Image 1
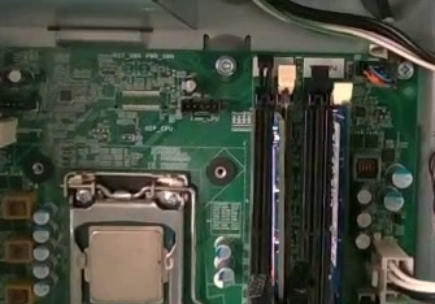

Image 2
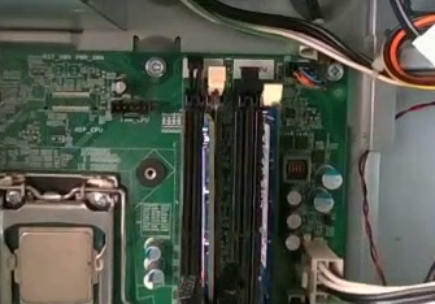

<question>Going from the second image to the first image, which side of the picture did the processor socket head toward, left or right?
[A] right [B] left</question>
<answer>[A] right</answer>
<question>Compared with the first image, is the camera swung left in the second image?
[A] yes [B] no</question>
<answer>[B] no</answer>
